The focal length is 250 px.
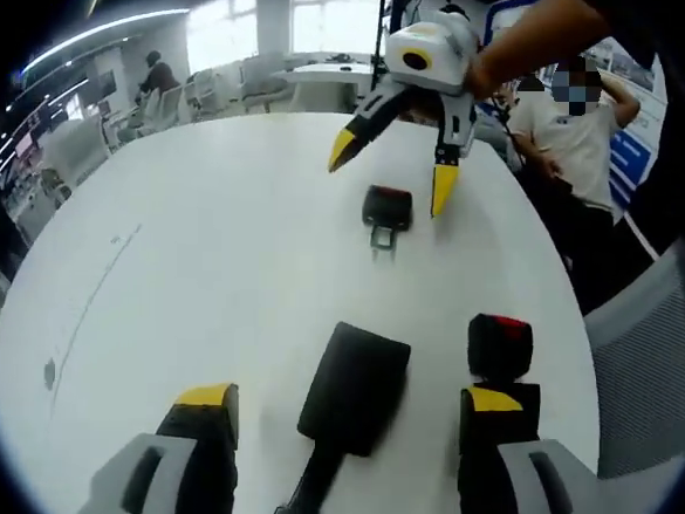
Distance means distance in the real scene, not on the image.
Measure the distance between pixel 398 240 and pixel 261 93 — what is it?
311.0 centimetres

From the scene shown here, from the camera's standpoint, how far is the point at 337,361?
12.9 cm

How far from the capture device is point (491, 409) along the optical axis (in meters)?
0.07

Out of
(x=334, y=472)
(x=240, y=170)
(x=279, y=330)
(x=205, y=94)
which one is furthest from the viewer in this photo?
(x=205, y=94)

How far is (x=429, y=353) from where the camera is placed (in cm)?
16.2

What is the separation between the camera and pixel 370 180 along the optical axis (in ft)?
1.02

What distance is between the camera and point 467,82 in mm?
187

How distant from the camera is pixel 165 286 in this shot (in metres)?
0.19

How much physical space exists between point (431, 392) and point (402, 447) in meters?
0.04

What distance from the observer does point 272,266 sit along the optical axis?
0.690ft

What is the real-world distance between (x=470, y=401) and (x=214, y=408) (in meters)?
0.11

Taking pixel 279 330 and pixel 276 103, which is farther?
pixel 276 103

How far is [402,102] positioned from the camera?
227mm

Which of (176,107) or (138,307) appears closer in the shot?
(138,307)

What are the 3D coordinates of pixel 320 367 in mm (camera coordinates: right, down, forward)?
(-12, 61, 129)

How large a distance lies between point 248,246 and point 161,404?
0.529 ft

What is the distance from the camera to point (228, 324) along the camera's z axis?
0.17m

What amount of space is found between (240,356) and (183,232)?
0.552 feet

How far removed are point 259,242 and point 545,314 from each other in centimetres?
29.3

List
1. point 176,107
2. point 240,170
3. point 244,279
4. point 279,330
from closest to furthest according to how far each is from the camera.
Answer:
1. point 279,330
2. point 244,279
3. point 240,170
4. point 176,107

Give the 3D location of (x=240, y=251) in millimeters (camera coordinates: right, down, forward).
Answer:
(-96, -6, 222)

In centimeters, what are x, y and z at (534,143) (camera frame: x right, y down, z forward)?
(77.3, -47.9, 70.9)

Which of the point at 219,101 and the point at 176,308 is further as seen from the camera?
the point at 219,101
